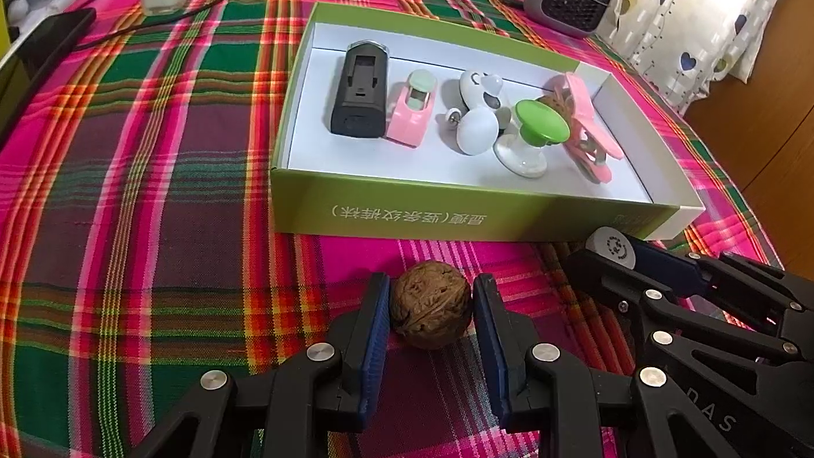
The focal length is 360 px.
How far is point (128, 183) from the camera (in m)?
0.12
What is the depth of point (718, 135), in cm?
79.6
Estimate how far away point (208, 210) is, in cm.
12.5
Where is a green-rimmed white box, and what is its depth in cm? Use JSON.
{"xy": [332, 184], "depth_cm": 11.2}
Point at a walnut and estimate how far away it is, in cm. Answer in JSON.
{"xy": [429, 307], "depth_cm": 10.6}
